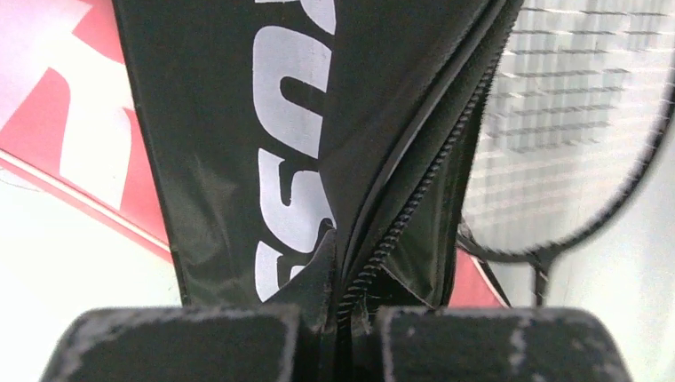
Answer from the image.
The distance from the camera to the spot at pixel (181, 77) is 7.6 inches.
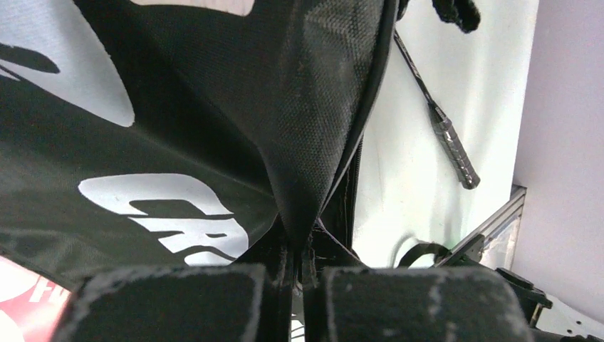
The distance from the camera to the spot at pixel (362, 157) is 14.5 inches.
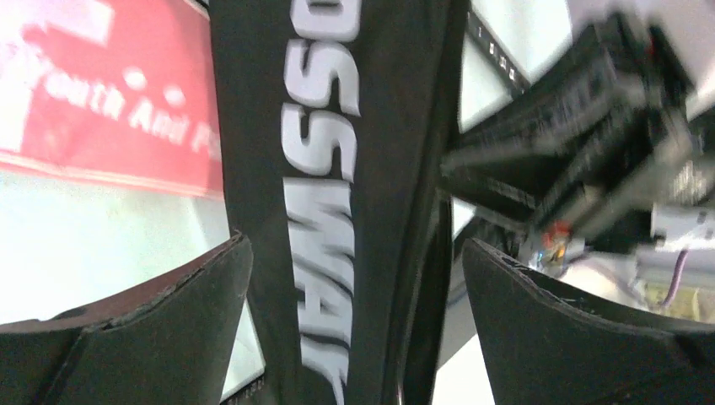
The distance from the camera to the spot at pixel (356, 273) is 9.2 inches.
